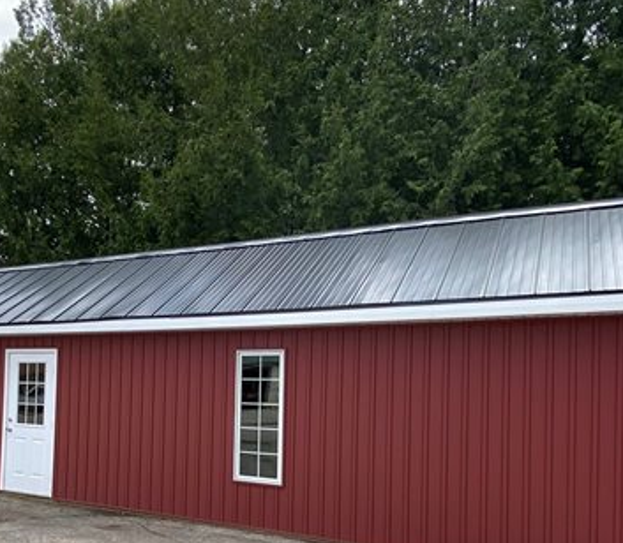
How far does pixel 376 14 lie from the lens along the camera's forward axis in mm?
15976

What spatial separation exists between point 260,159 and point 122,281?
226 inches

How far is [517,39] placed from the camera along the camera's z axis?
47.0 feet

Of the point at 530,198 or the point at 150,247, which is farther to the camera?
the point at 150,247

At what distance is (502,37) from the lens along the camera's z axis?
14.1m

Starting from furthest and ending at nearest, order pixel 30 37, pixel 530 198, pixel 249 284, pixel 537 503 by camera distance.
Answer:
pixel 30 37, pixel 530 198, pixel 249 284, pixel 537 503

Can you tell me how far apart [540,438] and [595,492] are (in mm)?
560

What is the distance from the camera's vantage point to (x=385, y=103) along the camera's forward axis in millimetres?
14053

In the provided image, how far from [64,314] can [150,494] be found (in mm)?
2451

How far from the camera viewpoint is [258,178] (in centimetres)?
1545

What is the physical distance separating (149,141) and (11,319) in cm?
815

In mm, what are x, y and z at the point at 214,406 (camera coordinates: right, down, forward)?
(-1033, 1429, 8303)

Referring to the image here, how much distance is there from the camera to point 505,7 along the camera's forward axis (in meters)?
14.1

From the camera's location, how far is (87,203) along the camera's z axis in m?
18.5

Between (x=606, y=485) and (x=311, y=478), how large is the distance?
8.71ft

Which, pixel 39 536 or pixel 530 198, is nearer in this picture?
pixel 39 536

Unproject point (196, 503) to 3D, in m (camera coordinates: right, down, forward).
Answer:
(-1.23, 2.47, 8.36)

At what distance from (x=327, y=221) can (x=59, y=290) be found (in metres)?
5.36

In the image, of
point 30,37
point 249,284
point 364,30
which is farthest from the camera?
point 30,37

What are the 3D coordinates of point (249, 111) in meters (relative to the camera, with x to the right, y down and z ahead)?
(-1.26, -3.24, 15.84)

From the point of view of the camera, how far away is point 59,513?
8.67m

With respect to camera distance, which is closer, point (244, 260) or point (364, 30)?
point (244, 260)

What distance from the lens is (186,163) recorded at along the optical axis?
15562mm
